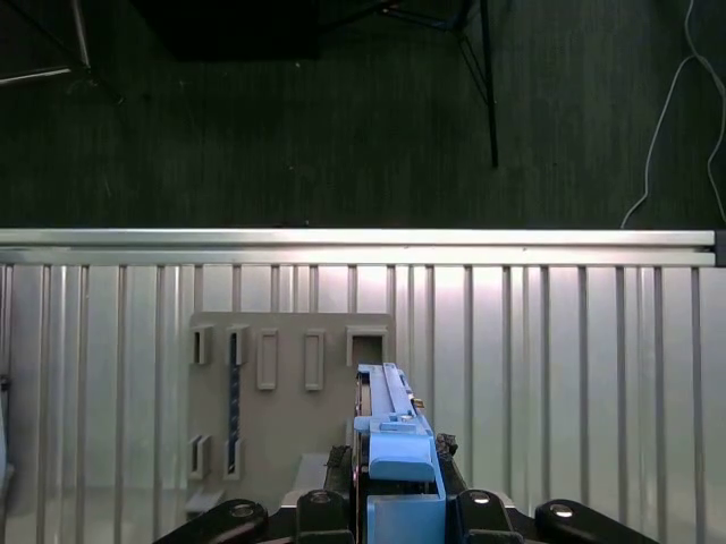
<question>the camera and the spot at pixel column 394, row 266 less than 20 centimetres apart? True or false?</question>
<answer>false</answer>
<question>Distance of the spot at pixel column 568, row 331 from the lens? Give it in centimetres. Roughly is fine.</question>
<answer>46 centimetres</answer>
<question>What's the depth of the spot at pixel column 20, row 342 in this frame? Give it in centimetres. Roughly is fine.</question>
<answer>46 centimetres</answer>
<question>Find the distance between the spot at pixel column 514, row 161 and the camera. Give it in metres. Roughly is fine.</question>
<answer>1.28 metres</answer>
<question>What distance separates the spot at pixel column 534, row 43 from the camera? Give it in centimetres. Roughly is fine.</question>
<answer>129 centimetres</answer>
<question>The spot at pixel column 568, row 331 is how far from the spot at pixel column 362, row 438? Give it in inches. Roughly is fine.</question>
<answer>15 inches</answer>
